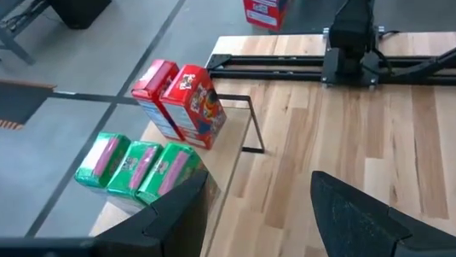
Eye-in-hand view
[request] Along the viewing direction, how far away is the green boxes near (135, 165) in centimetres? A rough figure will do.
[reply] 33 cm
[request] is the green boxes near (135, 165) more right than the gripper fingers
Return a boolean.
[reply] False
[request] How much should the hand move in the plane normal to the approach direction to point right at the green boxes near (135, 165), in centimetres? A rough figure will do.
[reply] Left 13 cm; down 9 cm
